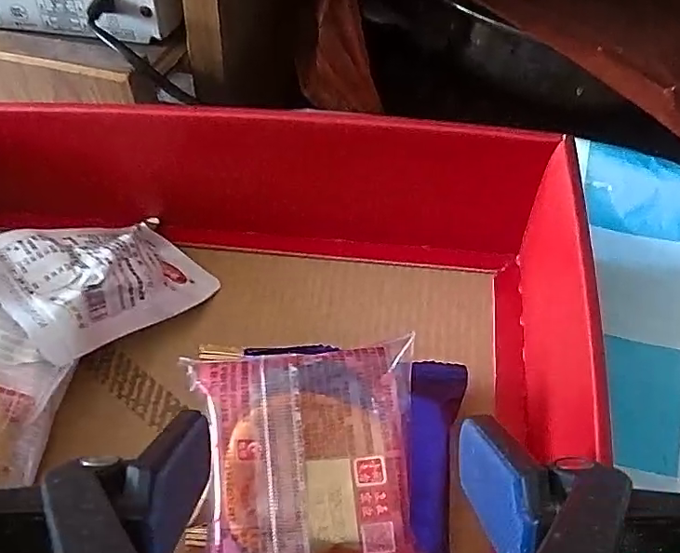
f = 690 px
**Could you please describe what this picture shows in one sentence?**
The picture shows a gripper with two dark fingers over an open red box that holds several packaged items, including a clear and pink packet with a round, golden-brown item inside.

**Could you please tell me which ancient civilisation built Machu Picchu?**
Machu Picchu was built by the Inca civilisation.

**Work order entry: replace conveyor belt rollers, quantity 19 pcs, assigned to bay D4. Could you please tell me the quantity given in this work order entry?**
19 pcs

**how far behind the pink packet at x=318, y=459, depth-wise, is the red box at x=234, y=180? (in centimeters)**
7.7 cm

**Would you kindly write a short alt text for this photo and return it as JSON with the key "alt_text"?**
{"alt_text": "Gripper fingers reaching towards wrapped packets in an open red box"}

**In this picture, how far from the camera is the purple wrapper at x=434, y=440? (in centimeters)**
21.7 cm

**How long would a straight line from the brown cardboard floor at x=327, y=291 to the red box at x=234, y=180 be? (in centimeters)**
5.8 cm

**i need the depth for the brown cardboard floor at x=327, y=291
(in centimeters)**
27.8 cm

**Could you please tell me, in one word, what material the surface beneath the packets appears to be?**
Cardboard

